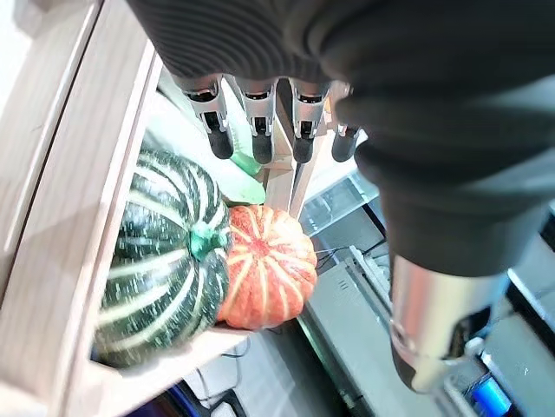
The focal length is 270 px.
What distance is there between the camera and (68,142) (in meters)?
0.20

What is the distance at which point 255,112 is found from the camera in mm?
144

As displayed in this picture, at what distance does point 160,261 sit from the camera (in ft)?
0.76

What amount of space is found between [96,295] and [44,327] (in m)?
0.03

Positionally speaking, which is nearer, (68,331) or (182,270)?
(68,331)

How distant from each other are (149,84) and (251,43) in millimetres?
169

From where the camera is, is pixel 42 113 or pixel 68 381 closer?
pixel 68 381

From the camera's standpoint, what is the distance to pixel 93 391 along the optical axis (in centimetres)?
16.9

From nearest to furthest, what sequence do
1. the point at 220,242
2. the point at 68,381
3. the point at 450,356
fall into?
the point at 450,356
the point at 68,381
the point at 220,242

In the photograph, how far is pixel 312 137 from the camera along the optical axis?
15.7cm

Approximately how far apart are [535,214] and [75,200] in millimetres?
225

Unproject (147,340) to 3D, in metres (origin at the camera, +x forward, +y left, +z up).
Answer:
(0.224, 0.110, -0.094)

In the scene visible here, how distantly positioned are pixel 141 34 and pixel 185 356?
0.29m

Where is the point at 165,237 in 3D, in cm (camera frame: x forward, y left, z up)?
(23.6, 10.1, -1.1)

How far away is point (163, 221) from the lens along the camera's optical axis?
237 millimetres

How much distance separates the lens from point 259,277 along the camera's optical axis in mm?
410

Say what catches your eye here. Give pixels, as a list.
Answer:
- green striped squash [160,253]
- orange pumpkin [264,277]

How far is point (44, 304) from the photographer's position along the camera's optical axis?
16.7cm
